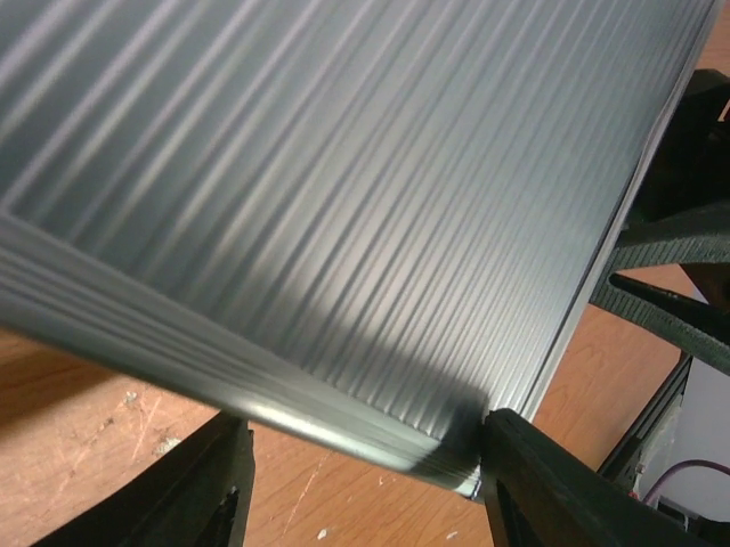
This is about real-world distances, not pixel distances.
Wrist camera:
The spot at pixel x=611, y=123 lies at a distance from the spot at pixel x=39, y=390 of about 14.6 centimeters.
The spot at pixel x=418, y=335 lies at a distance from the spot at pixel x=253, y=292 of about 3.3 centimeters.
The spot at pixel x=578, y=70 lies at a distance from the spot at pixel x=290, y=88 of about 7.2 centimeters.
